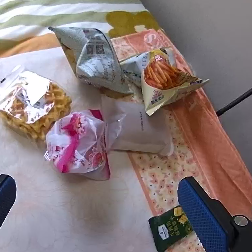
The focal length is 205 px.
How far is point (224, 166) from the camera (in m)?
0.252
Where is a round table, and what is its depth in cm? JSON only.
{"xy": [65, 233], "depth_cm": 20.6}
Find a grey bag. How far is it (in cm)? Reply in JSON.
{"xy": [94, 59], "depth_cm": 25.3}
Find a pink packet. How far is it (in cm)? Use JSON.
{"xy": [79, 147], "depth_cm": 20.1}
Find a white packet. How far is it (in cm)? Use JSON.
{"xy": [139, 125], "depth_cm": 25.7}
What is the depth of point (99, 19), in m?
0.689
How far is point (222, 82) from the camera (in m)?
0.718
